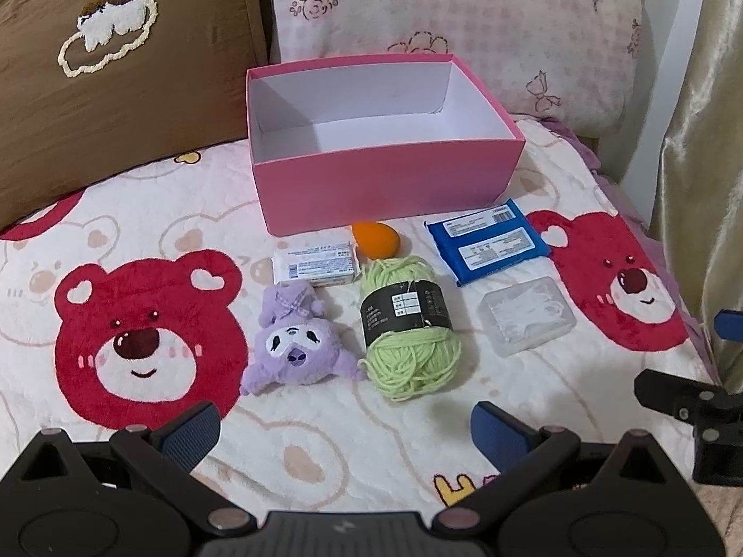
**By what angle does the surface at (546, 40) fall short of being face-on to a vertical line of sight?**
81°.

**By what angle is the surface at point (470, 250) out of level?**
3°.

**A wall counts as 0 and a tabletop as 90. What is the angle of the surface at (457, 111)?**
4°.

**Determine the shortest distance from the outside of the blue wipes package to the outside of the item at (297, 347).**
13.7 cm.

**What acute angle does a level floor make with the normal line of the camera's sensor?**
58°.

